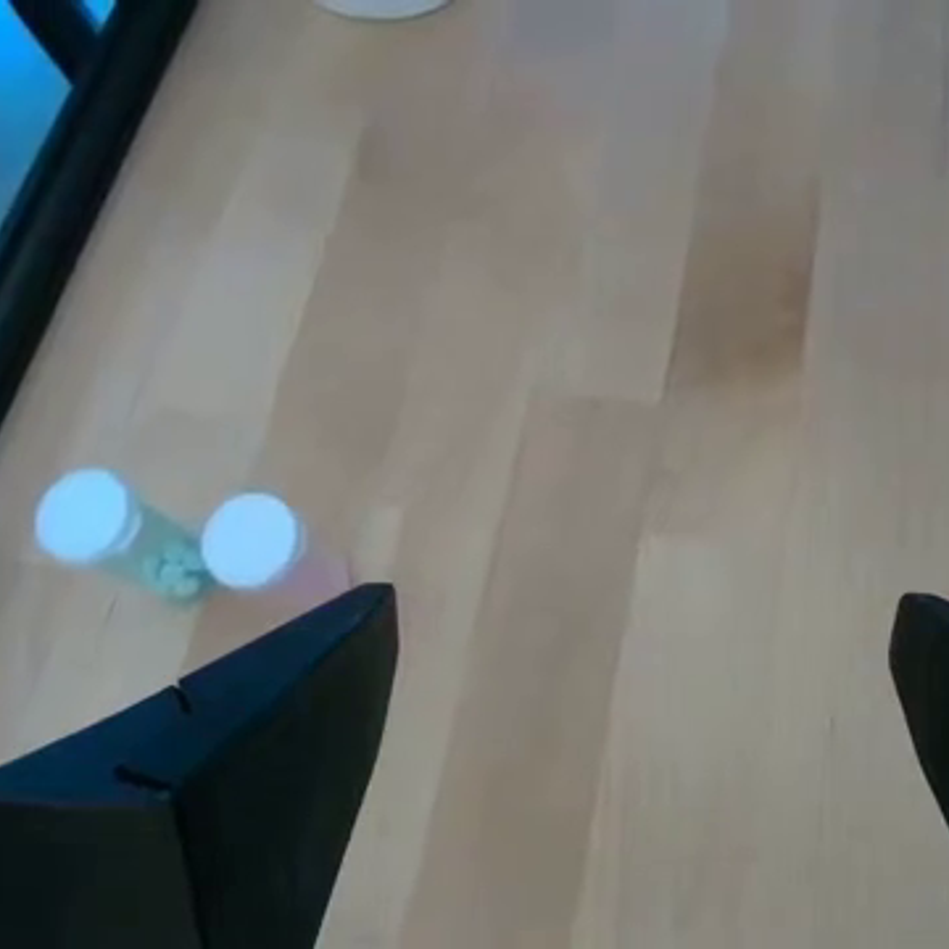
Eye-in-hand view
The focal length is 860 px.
How much space is there between your fingertips and the white-capped bottle at pixel (101, 528) (cm)? Answer in a sentence.
I estimate 18.9 cm.
How far ahead along the tool axis is the pink bottle at pixel (264, 562) from the TCP (cm)? Tell me briefly.
Looks like 11.2 cm.
To get my fingers lined up with the pink bottle at pixel (264, 562), which way and how far do I move sideways (cm)? Tell me briefly.
Looks like 9.3 cm left.
